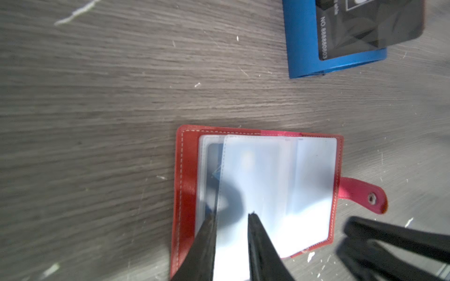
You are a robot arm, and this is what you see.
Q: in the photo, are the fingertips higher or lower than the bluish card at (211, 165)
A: lower
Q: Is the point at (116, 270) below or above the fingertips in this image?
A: below
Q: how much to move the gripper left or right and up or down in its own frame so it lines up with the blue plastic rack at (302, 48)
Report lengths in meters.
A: right 0.056 m, up 0.089 m
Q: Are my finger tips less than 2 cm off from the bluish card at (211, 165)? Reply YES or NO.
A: NO
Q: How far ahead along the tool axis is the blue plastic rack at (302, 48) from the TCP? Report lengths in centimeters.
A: 6.9 cm
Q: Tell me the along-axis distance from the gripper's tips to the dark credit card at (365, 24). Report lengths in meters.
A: 0.057 m
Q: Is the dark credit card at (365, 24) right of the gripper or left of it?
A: right
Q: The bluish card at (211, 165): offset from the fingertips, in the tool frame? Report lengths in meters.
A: left 0.010 m, up 0.027 m, forward 0.021 m
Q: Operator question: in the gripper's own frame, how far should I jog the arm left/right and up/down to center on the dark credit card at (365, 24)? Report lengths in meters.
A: right 0.089 m, up 0.102 m
